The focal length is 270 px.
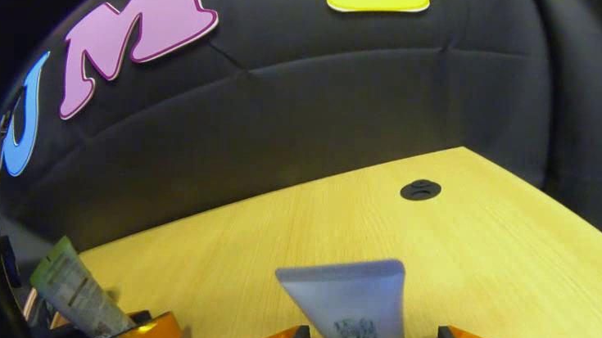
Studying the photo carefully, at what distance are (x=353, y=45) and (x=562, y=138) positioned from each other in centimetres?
47.8

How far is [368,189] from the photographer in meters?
0.367

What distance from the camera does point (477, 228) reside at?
0.207 m

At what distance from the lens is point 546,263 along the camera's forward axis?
0.128 m

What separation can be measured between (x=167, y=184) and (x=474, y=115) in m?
0.579

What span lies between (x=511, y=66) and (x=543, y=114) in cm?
14.7

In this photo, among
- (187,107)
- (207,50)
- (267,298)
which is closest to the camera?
(267,298)

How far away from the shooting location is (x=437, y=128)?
1.345 ft

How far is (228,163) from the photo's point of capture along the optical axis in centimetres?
44.2

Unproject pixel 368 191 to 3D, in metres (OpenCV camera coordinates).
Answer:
(0.095, 0.035, 0.361)

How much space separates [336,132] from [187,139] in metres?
0.249

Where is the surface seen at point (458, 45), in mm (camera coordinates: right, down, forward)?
(237, -256, 341)

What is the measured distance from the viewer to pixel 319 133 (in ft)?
1.377

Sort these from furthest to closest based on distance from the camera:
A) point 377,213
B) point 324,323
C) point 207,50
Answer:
point 207,50 > point 377,213 > point 324,323

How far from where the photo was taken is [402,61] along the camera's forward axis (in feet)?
1.187

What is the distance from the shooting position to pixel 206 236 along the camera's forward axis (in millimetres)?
388

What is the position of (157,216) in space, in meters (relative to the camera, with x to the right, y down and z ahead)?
(-0.314, 0.093, 0.495)

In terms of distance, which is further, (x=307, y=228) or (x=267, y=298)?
(x=307, y=228)

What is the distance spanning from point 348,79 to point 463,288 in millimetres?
348

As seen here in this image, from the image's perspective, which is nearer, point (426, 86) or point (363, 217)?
point (363, 217)

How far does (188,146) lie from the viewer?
1.383ft

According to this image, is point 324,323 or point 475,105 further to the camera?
point 475,105

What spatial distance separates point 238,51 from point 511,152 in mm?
541
